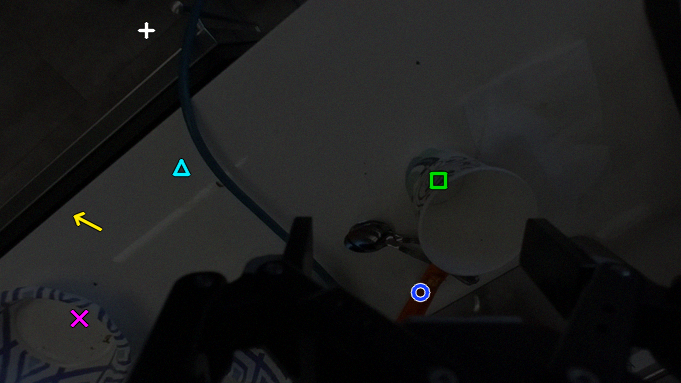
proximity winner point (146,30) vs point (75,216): Point (75,216).
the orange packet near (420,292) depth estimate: 43.3 centimetres.
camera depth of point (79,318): 41.7 centimetres.
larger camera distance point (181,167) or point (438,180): Point (181,167).
